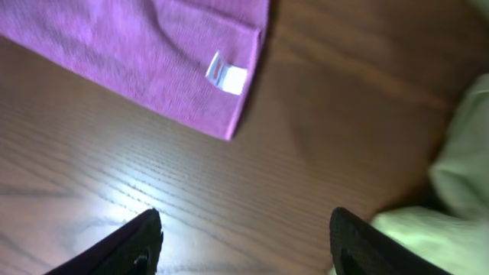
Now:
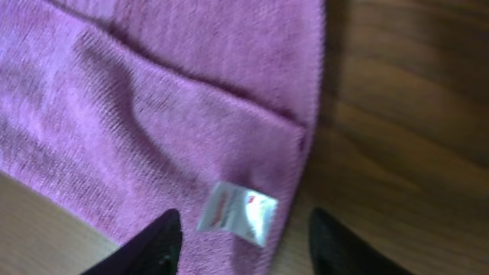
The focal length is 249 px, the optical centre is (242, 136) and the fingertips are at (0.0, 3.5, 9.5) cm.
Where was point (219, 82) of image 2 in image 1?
[211, 9]
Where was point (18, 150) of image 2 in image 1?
[74, 50]
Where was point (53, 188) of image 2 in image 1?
[104, 73]
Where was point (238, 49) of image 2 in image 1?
out of view
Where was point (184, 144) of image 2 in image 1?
[192, 42]
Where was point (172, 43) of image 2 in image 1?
out of view
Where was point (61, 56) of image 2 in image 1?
out of view
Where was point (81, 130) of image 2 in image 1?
[121, 35]
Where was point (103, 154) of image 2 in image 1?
[141, 47]
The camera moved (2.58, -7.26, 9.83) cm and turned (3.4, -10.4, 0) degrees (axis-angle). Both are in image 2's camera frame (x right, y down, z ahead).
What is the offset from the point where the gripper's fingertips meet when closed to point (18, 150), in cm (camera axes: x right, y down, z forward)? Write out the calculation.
In image 1: (74, 50)
Lens distortion: small
With the camera's turn undone = (74, 50) rotated by (-3.4, 10.4, 0) degrees = (135, 73)
Shift in x = 135 − 18 = 117 px
Pixels from centre = 135 − 242 = -107 px
Depth = (focal length × move right − pixels from centre × move ahead) / shift = (249 × 2.58 − (-107) × 9.83) / 117 = (642.42 − (-1051.81)) / 117 = 1694.23 / 117 = 14.5 cm
Right of the camera = (x − centre x) × depth / focal length = (18 − 242) × 14.5 / 249 = -13.0 cm
Down from the camera = (y − centre y) × depth / focal length = (150 − 136) × 14.5 / 249 = 0.8 cm
From the fingertips = (right, down, depth) − fingertips = (-13.0, 0.8, 14.5) − (0.0, 3.5, 9.5) = (-13.0, -2.7, 5.0) cm
Between the fingers? no
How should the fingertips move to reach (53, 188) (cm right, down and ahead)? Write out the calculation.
In image 1: (104, 73)
Lens distortion: small
With the camera's turn undone = (104, 73) rotated by (-3.4, 10.4, 0) degrees = (160, 93)
Shift in x = 160 − 53 = 107 px
Pixels from centre = 160 − 242 = -82 px
Depth = (focal length × move right − pixels from centre × move ahead) / shift = (249 × 2.58 − (-82) × 9.83) / 107 = (642.42 − (-806.06)) / 107 = 1448.48 / 107 = 13.5 cm
Right of the camera = (x − centre x) × depth / focal length = (53 − 242) × 13.5 / 249 = -10.2 cm
Down from the camera = (y − centre y) × depth / focal length = (188 − 136) × 13.5 / 249 = 2.8 cm
From the fingertips = (right, down, depth) − fingertips = (-10.2, 2.8, 13.5) − (0.0, 3.5, 9.5) = (-10.2, -0.7, 4.0) cm
Between the fingers? no
